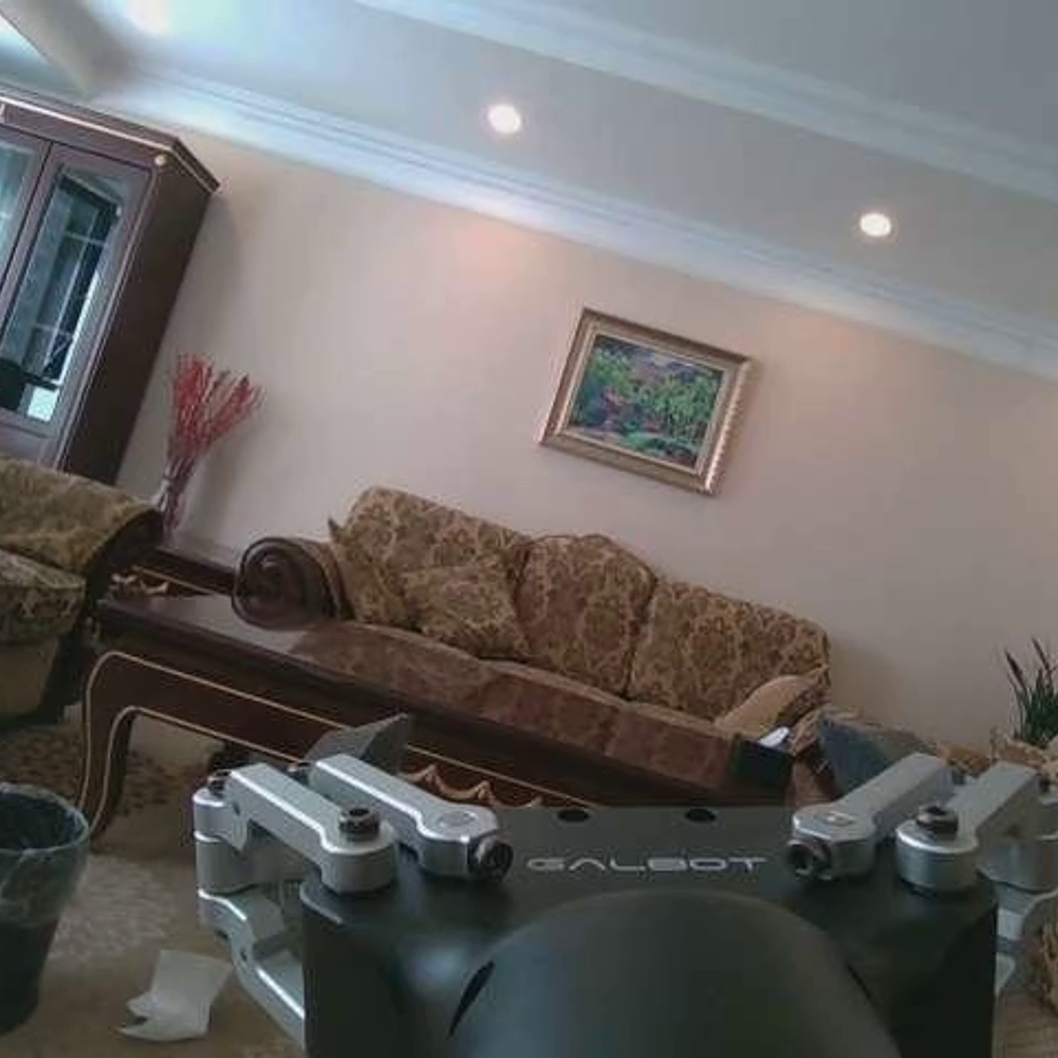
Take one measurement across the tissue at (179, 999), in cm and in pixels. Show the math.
Physical span ~ 9.7 cm
Edge pixels: (149, 986), (210, 1013)
Apparent span = sqrt((210 - 149)**2 + (1013 - 986)**2) = 67 px
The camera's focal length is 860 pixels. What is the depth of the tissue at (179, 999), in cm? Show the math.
Depth = focal length * physical span / apparent span = 860 * 9.7 / 67 = 124.5 cm
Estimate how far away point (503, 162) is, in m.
3.800
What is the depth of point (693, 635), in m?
3.406
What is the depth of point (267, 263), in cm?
384.9
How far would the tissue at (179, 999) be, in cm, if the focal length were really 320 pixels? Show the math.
Depth = focal length * physical span / apparent span = 320 * 9.7 / 67 = 46.3 cm
